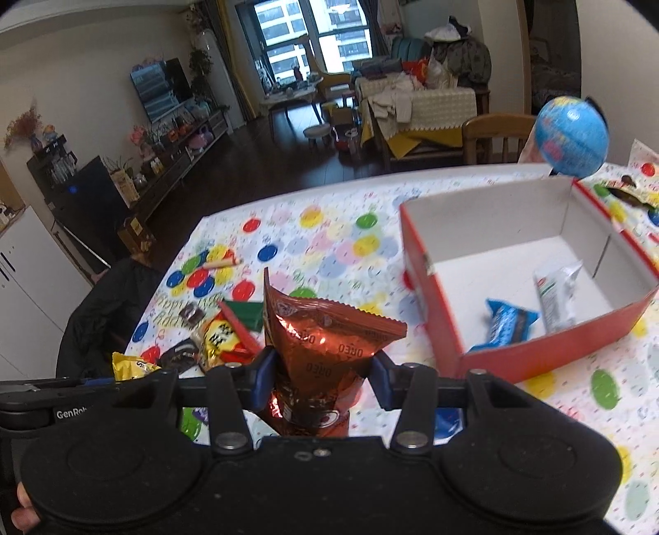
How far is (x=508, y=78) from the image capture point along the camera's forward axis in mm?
1459

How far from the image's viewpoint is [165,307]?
0.497 meters

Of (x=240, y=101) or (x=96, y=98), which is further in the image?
(x=240, y=101)

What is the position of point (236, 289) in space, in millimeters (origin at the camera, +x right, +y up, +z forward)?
(-140, -15, 480)

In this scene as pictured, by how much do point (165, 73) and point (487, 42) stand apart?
3604 mm

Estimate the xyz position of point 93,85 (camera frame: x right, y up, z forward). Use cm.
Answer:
(-219.7, 186.3, 184.7)

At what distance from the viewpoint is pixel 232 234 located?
0.603 m

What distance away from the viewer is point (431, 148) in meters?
1.912

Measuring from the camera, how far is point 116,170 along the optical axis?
2.104m

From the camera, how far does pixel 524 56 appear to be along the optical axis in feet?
4.267

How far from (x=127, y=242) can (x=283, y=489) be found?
8.176ft

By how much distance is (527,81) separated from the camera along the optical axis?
1.436m

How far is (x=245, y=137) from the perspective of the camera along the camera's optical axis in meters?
3.726

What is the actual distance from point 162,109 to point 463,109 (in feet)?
10.768

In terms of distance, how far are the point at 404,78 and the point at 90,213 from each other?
2465 mm

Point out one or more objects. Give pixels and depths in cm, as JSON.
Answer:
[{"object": "blue packet", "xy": [505, 325], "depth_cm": 27.7}, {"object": "white packet", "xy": [554, 292], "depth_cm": 28.8}, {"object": "red cardboard box", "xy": [531, 350], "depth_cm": 20.9}, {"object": "copper Oreo packet", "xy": [321, 346], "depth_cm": 12.1}]

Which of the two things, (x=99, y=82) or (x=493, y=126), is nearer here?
(x=493, y=126)

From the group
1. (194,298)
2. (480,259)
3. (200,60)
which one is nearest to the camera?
(480,259)
